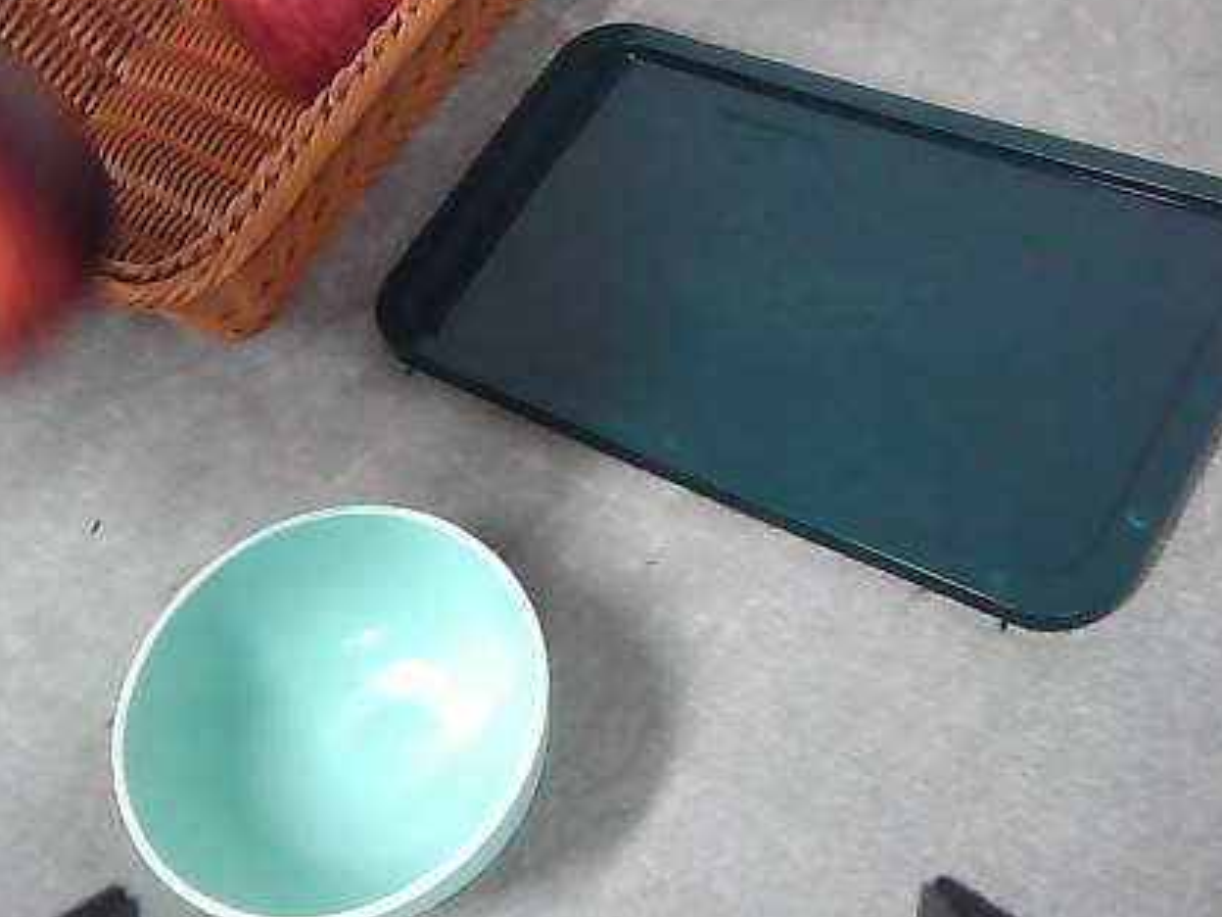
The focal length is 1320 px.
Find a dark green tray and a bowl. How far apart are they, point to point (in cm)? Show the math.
Dark green tray: pixel (844, 304), depth ≈ 43.2 cm
Bowl: pixel (336, 715), depth ≈ 40.8 cm
Gap across the image ≈ 20.9 cm
Depth gap = 43.2 − 40.8 = 2.4 cm
Total distance = √(gap across the image² + depth gap²) = √(20.9² + 2.4²) = 21.0 cm
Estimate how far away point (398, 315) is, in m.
0.473
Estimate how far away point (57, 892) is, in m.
0.408
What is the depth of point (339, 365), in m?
0.475
